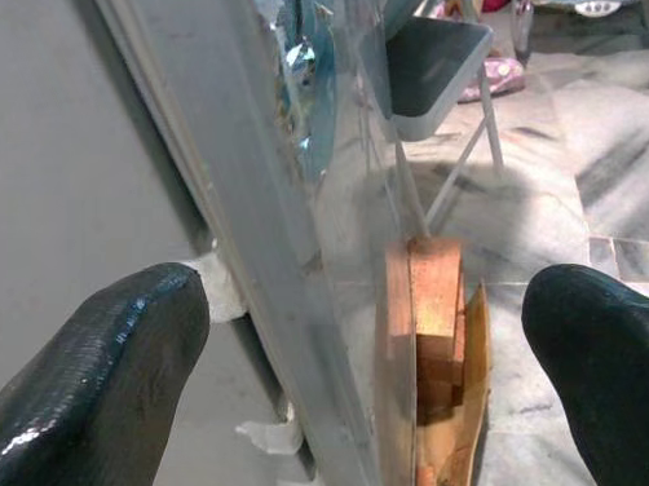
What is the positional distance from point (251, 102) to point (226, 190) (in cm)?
2.7

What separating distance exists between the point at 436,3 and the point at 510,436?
805 mm

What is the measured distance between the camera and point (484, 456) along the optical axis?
791 millimetres

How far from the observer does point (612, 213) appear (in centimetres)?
111.6

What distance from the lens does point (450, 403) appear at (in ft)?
2.739

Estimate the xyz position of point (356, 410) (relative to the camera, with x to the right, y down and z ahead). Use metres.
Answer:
(0.018, 0.097, 0.300)

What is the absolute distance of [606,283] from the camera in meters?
0.086

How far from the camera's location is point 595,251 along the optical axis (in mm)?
1046

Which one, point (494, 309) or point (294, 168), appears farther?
point (494, 309)

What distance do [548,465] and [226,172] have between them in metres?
0.795

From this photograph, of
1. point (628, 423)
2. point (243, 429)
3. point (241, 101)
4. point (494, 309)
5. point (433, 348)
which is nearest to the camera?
point (628, 423)

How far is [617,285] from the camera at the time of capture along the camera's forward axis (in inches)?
3.37

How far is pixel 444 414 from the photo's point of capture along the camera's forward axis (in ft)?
2.730

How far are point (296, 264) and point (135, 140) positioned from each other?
79 millimetres

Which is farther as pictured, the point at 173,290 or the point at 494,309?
the point at 494,309

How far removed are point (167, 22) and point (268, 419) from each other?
0.206 meters

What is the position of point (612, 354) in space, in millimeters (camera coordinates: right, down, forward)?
(42, 16, 75)

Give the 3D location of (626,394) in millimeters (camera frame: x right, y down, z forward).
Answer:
(42, 21, 71)

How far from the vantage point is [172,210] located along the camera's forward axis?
166mm

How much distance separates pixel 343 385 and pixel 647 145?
130.0 cm

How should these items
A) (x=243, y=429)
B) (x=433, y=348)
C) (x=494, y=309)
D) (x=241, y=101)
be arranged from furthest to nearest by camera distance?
(x=494, y=309) > (x=433, y=348) > (x=243, y=429) > (x=241, y=101)

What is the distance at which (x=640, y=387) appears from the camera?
0.225ft

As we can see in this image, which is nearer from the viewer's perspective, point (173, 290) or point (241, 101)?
point (173, 290)
